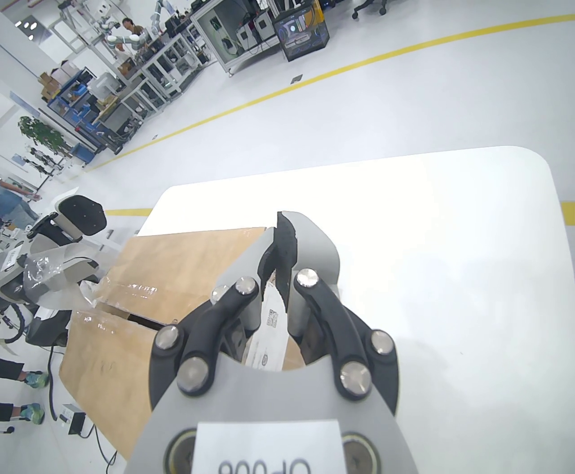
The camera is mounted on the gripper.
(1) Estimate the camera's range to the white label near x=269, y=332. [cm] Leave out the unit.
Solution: 22.3
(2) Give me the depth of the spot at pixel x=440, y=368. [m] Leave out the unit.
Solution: 0.221
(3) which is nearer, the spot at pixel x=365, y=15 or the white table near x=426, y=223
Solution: white table near x=426, y=223
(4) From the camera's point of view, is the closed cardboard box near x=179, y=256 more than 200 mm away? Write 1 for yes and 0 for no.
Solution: 1
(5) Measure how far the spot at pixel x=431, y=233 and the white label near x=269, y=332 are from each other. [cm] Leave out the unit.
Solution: 25.8
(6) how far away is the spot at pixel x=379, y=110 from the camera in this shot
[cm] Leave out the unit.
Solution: 144.8
